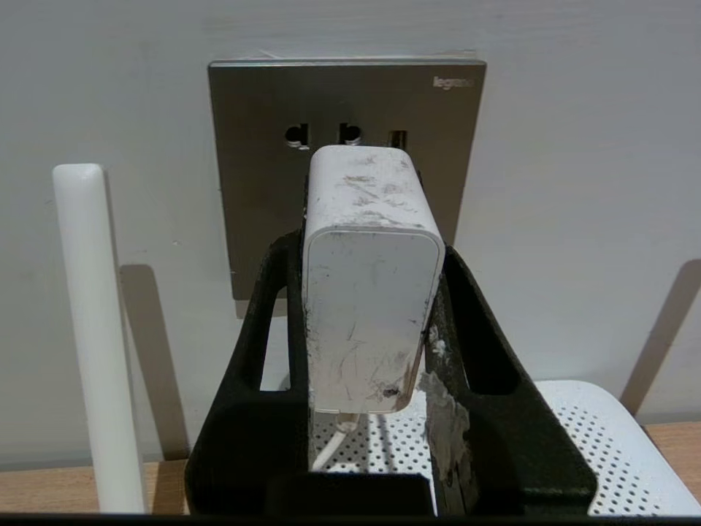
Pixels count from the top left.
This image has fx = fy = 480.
Is it more than 8 cm from the camera to the grey wall socket at (261, 183)? Answer yes or no. Yes.
please estimate depth for the point at (132, 309)
[cm] No need to be exact. 20 cm.
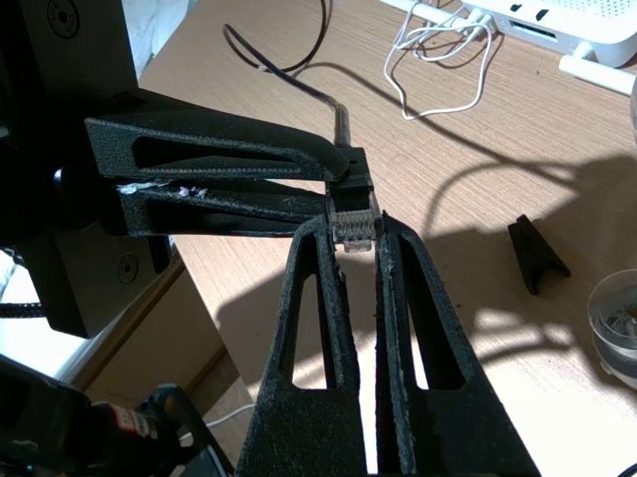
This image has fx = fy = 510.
Is it more than 100 cm from the camera to the point at (384, 101)? Answer yes or no. No.
please estimate depth for the point at (550, 374)
[cm] No need to be exact. 35 cm.
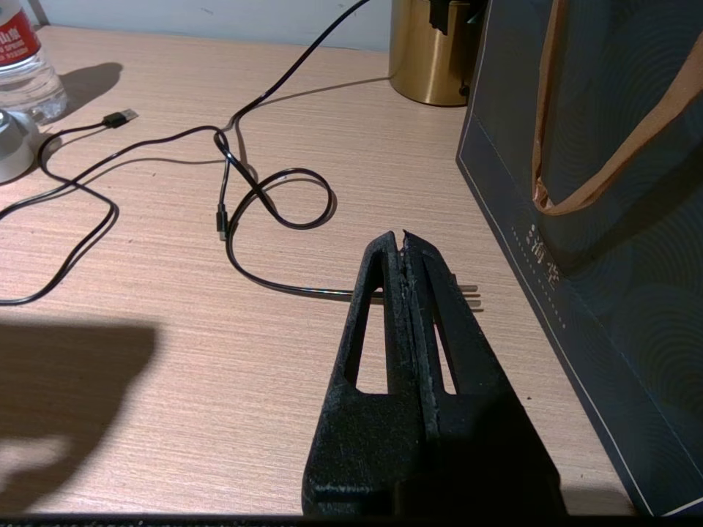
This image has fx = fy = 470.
Is it more than 20 cm from the camera to the desk at (183, 365)? Answer yes or no. Yes.
please estimate depth for the point at (648, 303)
[cm] No need to be exact. 21 cm.
